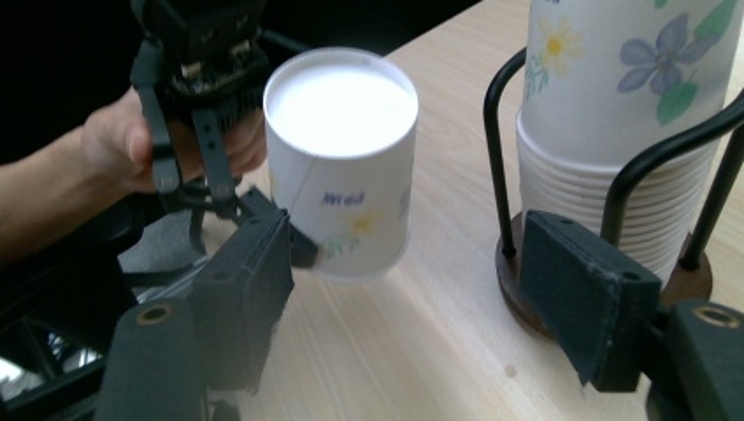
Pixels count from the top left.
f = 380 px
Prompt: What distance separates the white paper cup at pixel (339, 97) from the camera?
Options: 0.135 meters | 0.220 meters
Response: 0.135 meters

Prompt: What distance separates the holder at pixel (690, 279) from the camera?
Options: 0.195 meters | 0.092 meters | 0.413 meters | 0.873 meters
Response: 0.195 meters

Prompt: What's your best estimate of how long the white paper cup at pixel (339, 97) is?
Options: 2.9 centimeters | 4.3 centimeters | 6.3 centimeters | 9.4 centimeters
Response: 9.4 centimeters

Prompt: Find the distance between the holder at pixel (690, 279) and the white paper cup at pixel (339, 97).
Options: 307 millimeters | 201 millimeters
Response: 201 millimeters

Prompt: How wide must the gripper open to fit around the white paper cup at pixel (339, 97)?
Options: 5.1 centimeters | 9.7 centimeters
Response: 5.1 centimeters

